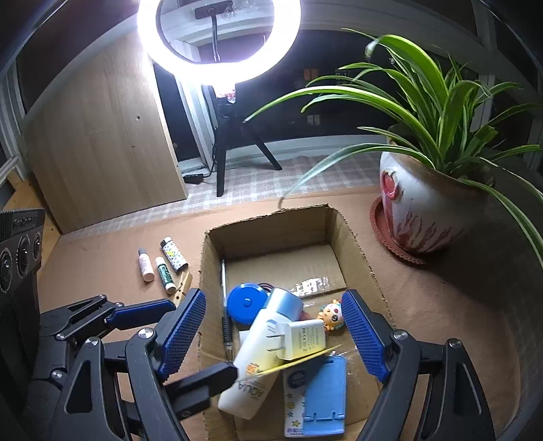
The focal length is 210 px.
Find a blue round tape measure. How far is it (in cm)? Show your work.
Pixel: (246, 304)
Endpoints: (232, 320), (257, 283)
Apparent size = sqrt((257 - 232)^2 + (320 - 283)^2) = 45 px
Real size ≈ 5.1 cm
Depth = focal length * real size / apparent size = 210 * 5.1 / 45 = 23.8 cm
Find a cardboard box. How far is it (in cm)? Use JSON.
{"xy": [272, 217], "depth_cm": 25.5}
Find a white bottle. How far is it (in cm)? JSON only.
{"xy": [255, 366], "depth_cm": 16.1}
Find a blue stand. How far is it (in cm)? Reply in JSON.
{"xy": [326, 397], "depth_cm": 13.3}
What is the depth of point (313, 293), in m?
0.239
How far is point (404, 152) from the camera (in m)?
0.135
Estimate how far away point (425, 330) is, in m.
0.181
